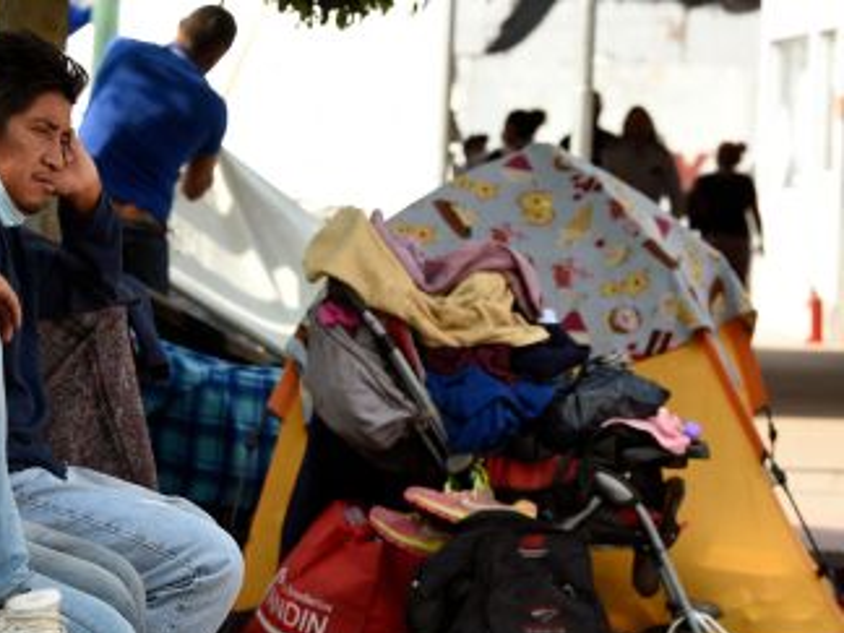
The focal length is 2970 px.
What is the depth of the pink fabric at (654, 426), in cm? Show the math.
Edges: (609, 418), (686, 452)
True span ≈ 22.6 cm
Span in pixels = √((686 − 609)² + (452 − 418)²) = 84 px
Depth = focal length × true span ÷ span in pixels = 2970 × 22.6 ÷ 84 = 799.1 cm
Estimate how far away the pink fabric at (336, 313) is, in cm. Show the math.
Edges: (315, 311), (362, 322)
True span ≈ 13.3 cm
Span in pixels = √((362 − 315)² + (322 − 311)²) = 48 px
Depth = focal length × true span ÷ span in pixels = 2970 × 13.3 ÷ 48 = 822.9 cm
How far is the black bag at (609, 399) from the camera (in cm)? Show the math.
Edges: (537, 441), (665, 388)
True span ≈ 37.8 cm
Span in pixels = √((665 − 537)² + (441 − 388)²) = 139 px
Depth = focal length × true span ÷ span in pixels = 2970 × 37.8 ÷ 139 = 807.7 cm
